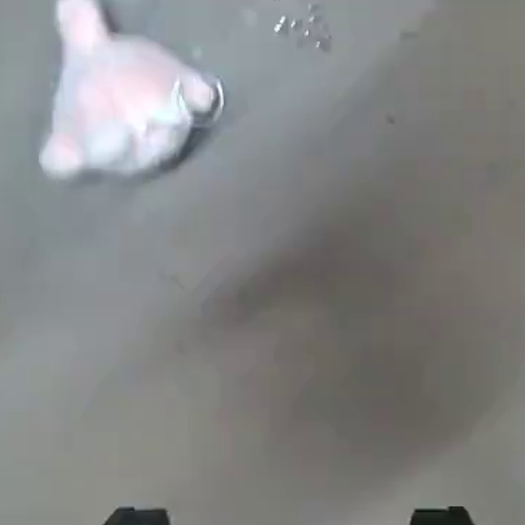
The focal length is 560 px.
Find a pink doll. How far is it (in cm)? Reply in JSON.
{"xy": [129, 102], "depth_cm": 30.3}
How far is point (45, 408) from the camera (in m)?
0.423
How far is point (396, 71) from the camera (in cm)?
38.5
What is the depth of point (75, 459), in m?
0.442
